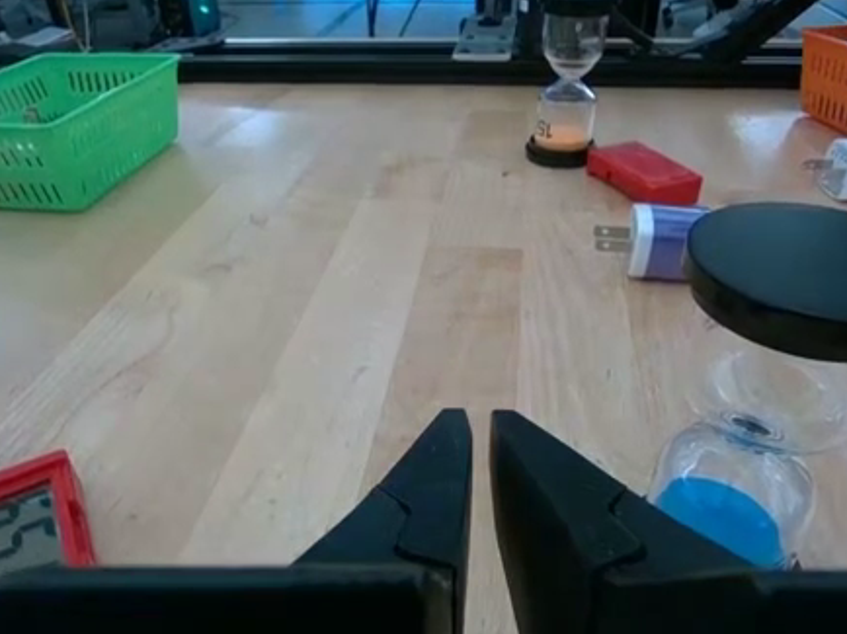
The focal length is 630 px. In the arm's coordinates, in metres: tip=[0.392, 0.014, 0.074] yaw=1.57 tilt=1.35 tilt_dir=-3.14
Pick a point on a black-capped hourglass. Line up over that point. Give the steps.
Black-capped hourglass: pixel (783, 383)
Going straight down, the gripper lands: below the image
Gap right in the image ≈ 0.061 m
Gap up in the image ≈ 0.015 m
Image right, in the arm's axes = (cos(yaw), sin(yaw)) = (cos(1.57), sin(1.57)) = (0.001, 1.000)
Image up, in the arm's axes = (-sin(yaw), cos(yaw)) = (-1.000, 0.001)
Move = gap right · image right + gap up · image up = 0.061 · (0.001, 1.000) + 0.015 · (-1.000, 0.001) = (-0.015, 0.061) m
Target = tip + move = (0.392, 0.014) + (-0.015, 0.061) = (0.377, 0.075) m
Distance to move = √((-0.015)² + 0.061²) = 0.063 m
Lined up before the move (within 0.02 m)? 0.063 ≥ 0.02, so no
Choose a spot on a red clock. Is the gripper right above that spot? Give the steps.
Red clock: pixel (22, 533)
Going straight down, the gripper lands: below the image
Gap right in the image ≈ -0.123 m
Gap up in the image ≈ 0.035 m
Image right, in the arm's axes = (cos(yaw), sin(yaw)) = (cos(1.57), sin(1.57)) = (0.001, 1.000)
Image up, in the arm's axes = (-sin(yaw), cos(yaw)) = (-1.000, 0.001)
Move = gap right · image right + gap up · image up = -0.123 · (0.001, 1.000) + 0.035 · (-1.000, 0.001) = (-0.035, -0.123) m
Target = tip + move = (0.392, 0.014) + (-0.035, -0.123) = (0.357, -0.109) m
Distance to move = √((-0.035)² + (-0.123)²) = 0.128 m
Lined up (within 0.02 m)? 0.128 ≥ 0.02, so no
